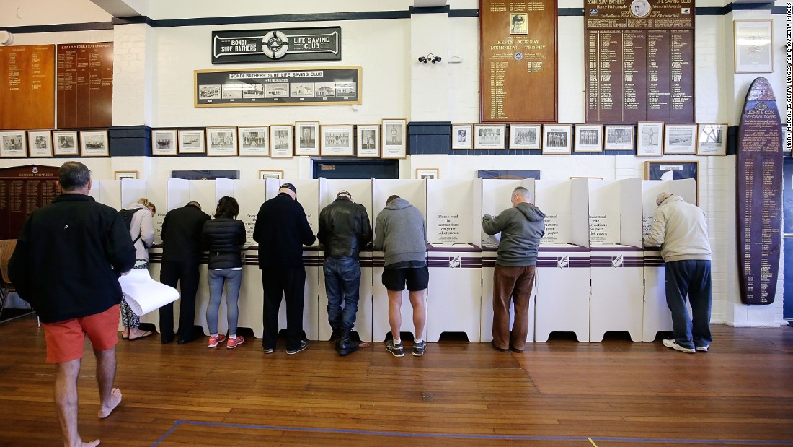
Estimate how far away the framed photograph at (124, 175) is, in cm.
532.4
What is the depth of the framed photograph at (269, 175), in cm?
530.5
